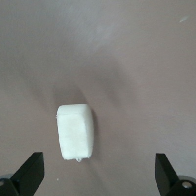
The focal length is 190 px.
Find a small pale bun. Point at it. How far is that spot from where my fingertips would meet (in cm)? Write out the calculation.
Where the fingertips would meet: pixel (99, 164), depth ≈ 16.4 cm
Small pale bun: pixel (76, 130), depth ≈ 19.6 cm
Ahead = object depth - fingertip depth = 19.6 - 16.4 = 3.2 cm
Right of the fingertips ≈ -2.6 cm
Down from the fingertips ≈ -2.3 cm
Total distance = √(ahead² + right² + down²) = √(3.2² + (-2.6)² + (-2.3)²) = 4.7 cm
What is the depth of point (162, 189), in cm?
12.8
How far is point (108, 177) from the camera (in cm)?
23.9
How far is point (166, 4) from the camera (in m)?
0.222
